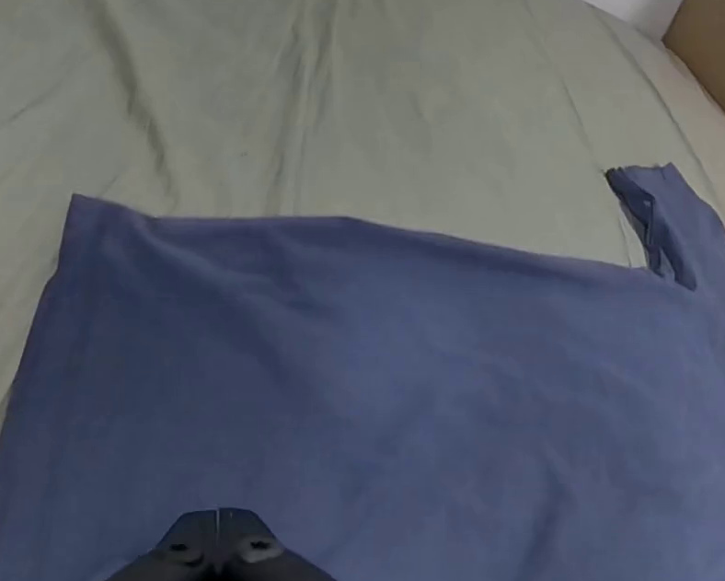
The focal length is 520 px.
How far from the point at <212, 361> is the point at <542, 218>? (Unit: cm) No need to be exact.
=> 27cm
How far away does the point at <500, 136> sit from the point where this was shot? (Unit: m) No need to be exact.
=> 0.43m
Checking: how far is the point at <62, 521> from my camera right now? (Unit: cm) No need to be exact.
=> 16cm
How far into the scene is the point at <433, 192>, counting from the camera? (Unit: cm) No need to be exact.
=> 35cm
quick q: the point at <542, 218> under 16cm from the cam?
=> no
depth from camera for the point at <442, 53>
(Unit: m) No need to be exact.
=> 0.51m
